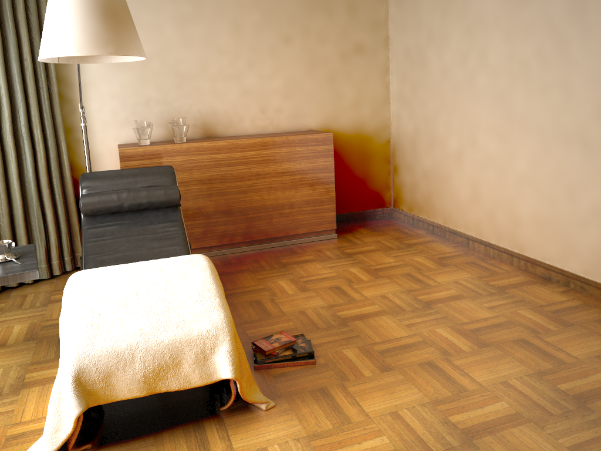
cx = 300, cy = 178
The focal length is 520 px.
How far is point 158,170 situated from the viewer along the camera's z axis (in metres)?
3.31

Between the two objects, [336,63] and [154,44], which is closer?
[154,44]

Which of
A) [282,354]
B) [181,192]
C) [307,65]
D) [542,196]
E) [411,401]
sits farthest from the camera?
[307,65]

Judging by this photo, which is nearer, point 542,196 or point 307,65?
point 542,196

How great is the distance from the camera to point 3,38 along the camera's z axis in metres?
3.41

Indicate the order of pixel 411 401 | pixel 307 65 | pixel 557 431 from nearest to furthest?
1. pixel 557 431
2. pixel 411 401
3. pixel 307 65

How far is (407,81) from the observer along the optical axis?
4.59 m

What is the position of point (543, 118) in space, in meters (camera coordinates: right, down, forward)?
(1.49, -0.37, 3.18)

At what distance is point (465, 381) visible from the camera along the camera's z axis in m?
2.17

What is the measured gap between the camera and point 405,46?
15.0 feet

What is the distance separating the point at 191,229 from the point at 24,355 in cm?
157

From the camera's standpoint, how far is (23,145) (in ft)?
11.6

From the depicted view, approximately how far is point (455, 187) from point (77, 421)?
3.15 m

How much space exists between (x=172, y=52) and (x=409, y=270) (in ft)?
8.20

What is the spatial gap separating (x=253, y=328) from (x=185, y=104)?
7.10ft

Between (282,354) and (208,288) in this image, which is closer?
(208,288)

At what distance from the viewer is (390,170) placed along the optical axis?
499cm

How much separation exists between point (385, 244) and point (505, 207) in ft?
3.27

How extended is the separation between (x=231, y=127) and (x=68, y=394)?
9.57 ft

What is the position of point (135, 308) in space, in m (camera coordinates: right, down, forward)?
(-0.64, 0.50, 2.00)

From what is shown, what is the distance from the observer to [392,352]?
2444 mm

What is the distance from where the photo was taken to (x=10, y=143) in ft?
11.2

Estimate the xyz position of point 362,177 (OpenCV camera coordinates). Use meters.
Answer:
(0.59, -0.02, 4.90)
